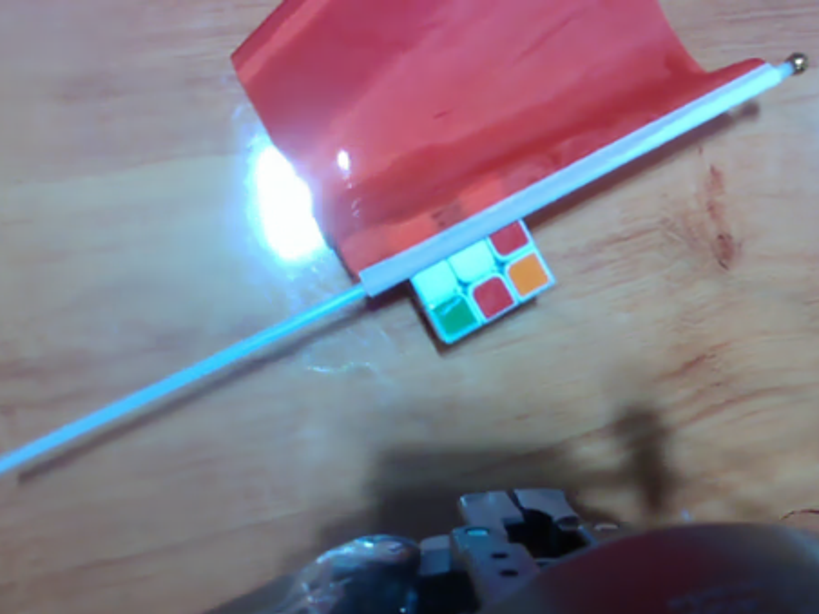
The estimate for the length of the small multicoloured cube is 5 cm.
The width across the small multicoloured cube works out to 3 cm.
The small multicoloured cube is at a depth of 35 cm.
